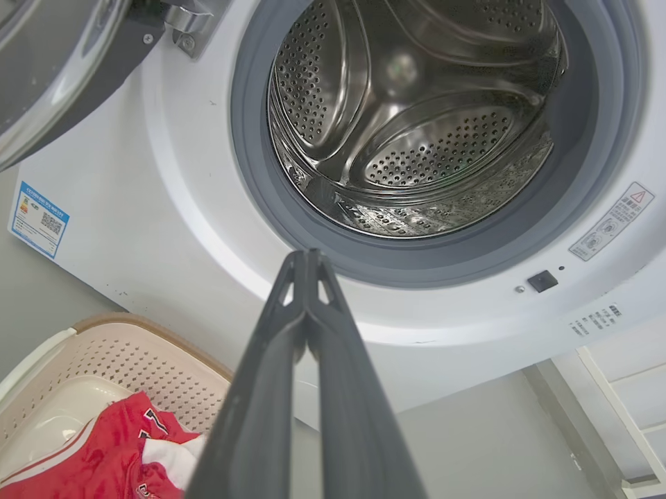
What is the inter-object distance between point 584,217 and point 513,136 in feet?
1.380

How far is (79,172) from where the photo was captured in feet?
1.194

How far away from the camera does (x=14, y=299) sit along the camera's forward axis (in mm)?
438

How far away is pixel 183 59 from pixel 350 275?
28.1 cm

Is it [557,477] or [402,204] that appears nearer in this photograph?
[402,204]

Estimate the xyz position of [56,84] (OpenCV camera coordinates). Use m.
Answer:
(-0.114, -0.068, 0.130)

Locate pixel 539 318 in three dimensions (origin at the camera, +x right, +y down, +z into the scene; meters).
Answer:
(0.228, 0.077, 0.393)

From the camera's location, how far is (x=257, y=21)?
0.271 meters

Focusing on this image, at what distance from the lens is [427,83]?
63.1cm

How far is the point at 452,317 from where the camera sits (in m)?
0.430

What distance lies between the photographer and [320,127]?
706 mm

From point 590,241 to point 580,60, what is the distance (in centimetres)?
16.8

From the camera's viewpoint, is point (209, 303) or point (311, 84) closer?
point (209, 303)

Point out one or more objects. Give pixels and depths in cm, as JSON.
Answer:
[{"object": "cream basket", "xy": [80, 360], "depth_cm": 40.4}, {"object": "white washing machine", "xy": [164, 180], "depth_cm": 35.4}]

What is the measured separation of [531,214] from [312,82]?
480 mm

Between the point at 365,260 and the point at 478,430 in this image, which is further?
the point at 478,430

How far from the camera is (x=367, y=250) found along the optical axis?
1.422ft

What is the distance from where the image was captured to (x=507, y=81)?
0.623m
